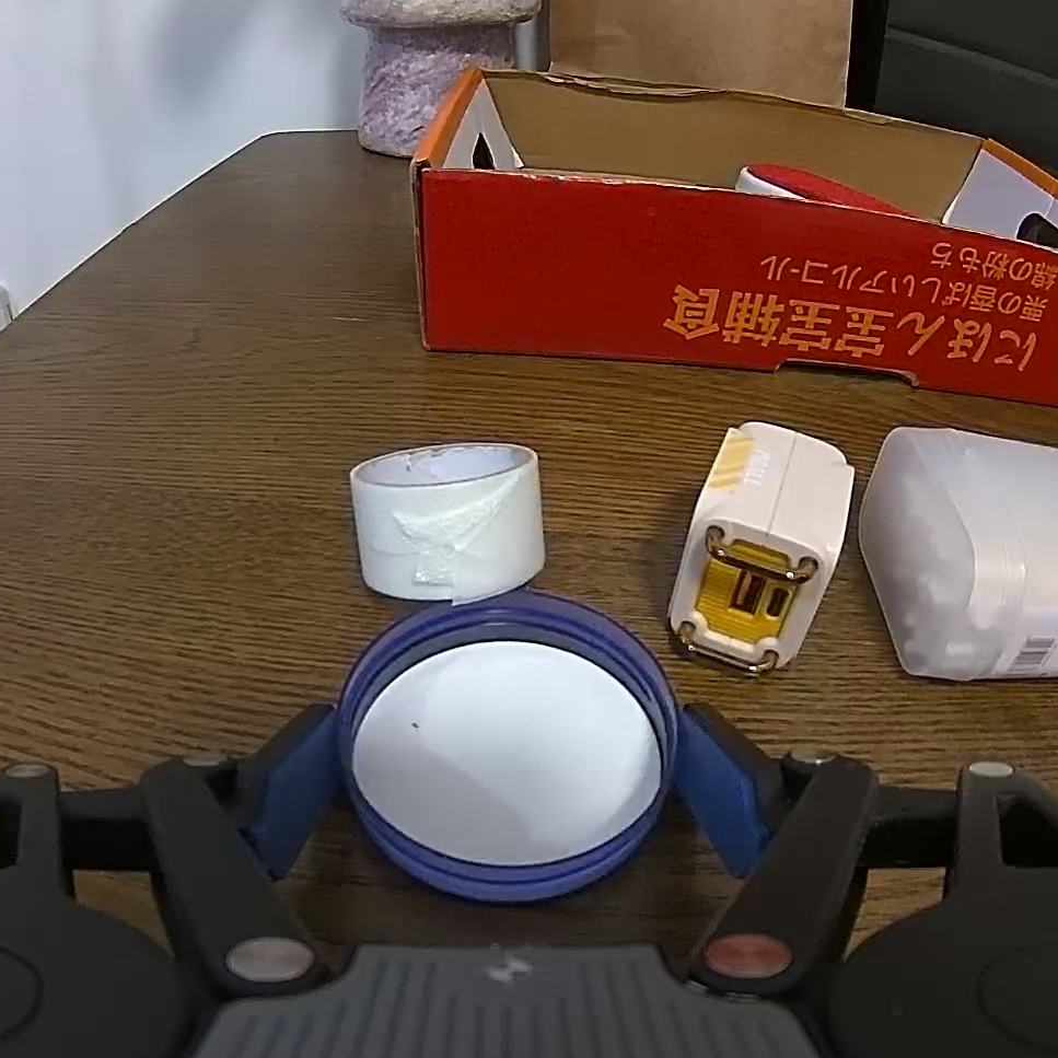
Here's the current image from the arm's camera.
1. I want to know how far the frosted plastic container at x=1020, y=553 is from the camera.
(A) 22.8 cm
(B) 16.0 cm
(B)
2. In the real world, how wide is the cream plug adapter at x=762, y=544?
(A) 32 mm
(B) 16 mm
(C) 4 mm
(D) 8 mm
(A)
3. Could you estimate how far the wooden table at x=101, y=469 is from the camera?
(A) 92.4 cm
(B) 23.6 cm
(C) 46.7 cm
(B)
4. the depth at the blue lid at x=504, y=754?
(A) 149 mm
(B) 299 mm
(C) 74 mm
(A)
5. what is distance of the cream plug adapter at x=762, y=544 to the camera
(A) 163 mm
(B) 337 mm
(A)
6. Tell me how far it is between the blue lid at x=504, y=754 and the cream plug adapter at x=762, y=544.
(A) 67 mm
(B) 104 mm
(A)
